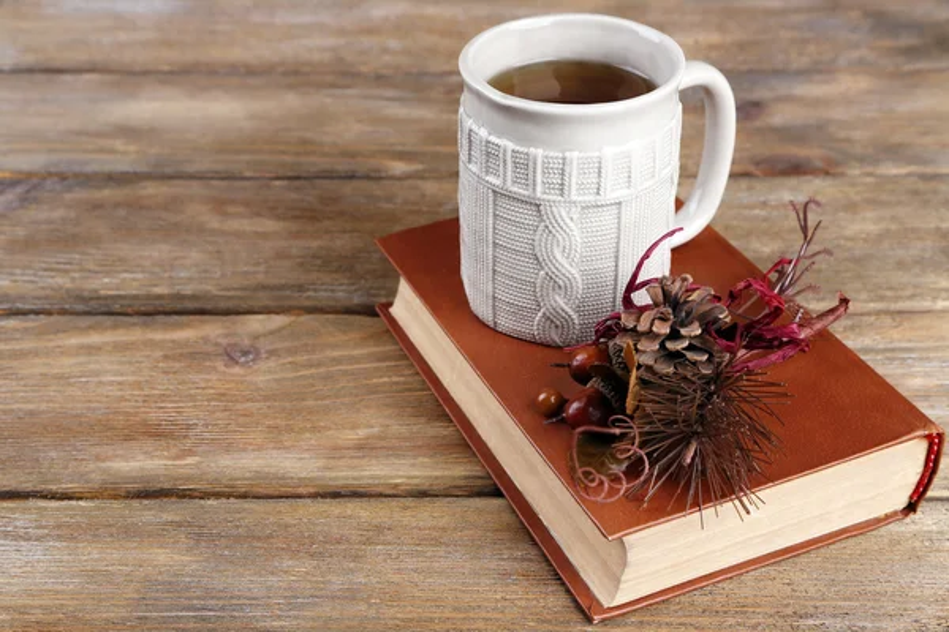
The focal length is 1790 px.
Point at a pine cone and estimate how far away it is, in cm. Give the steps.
Position in the image: (676, 326)
Edges: (636, 351), (717, 302)
Size in the image = √((717 − 636)² + (351 − 302)²) = 95 px
Real size ≈ 3.4 cm
Distance = focal length × real size ÷ size in the image = 1790 × 3.4 ÷ 95 = 64.1 cm
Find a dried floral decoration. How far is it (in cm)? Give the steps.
Position in the image: (687, 383)
Edges: (579, 490), (826, 250)
Size in the image = √((826 − 579)² + (490 − 250)²) = 344 px
Real size ≈ 12.5 cm
Distance = focal length × real size ÷ size in the image = 1790 × 12.5 ÷ 344 = 65.0 cm
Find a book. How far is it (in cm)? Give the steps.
Position in the image: (658, 537)
Edges: (378, 310), (914, 509)
Size in the image = √((914 − 378)² + (509 − 310)²) = 572 px
Real size ≈ 21.6 cm
Distance = focal length × real size ÷ size in the image = 1790 × 21.6 ÷ 572 = 67.6 cm
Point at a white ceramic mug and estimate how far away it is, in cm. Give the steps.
Position in the image: (576, 176)
Edges: (510, 334), (639, 24)
Size in the image = √((639 − 510)² + (334 − 24)²) = 336 px
Real size ≈ 13.0 cm
Distance = focal length × real size ÷ size in the image = 1790 × 13.0 ÷ 336 = 69.3 cm
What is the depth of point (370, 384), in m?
0.76
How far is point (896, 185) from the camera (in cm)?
91.0
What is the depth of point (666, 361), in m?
0.65
